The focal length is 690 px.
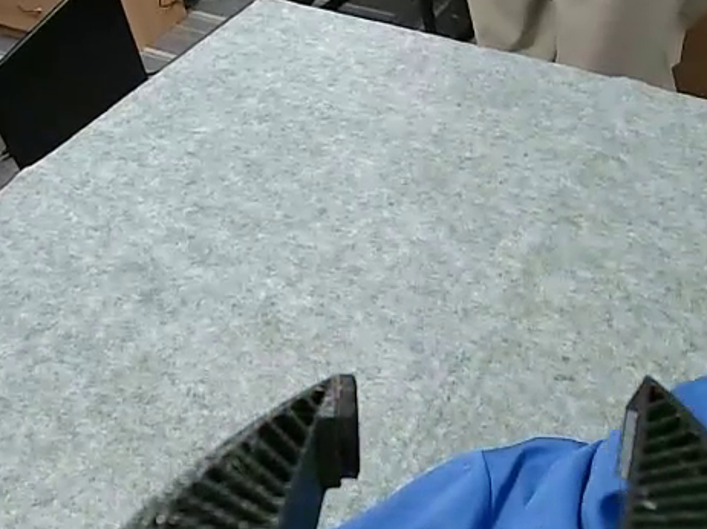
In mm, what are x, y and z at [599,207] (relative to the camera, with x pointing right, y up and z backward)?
(166, 39, -464)

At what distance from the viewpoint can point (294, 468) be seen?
0.343 feet

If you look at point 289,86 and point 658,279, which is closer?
point 658,279

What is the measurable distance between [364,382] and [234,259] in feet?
0.475

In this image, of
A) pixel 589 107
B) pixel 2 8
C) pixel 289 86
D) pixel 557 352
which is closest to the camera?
pixel 557 352

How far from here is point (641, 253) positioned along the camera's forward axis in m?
0.432

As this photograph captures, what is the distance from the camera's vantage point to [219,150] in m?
0.579

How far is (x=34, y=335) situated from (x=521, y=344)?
0.319 meters

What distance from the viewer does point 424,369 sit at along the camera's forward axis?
0.402 m

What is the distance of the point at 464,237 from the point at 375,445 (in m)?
0.160

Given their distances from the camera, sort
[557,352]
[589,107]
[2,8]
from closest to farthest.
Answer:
[557,352], [589,107], [2,8]

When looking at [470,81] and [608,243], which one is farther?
[470,81]

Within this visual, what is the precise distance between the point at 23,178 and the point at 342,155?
27.1cm

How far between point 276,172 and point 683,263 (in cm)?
30.1

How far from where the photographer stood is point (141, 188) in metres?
0.561

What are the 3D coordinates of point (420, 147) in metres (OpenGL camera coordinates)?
(0.052, 0.091, -0.538)

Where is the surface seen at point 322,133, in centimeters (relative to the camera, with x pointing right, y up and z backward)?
(-2.6, 10.7, -57.1)

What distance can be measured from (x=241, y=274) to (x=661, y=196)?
0.289 m

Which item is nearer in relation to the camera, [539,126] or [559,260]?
[559,260]

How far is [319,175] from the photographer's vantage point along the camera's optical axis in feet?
1.760

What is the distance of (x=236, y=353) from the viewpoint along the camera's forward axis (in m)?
0.434

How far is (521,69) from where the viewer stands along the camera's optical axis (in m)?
0.589

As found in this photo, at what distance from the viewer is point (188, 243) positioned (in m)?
0.509
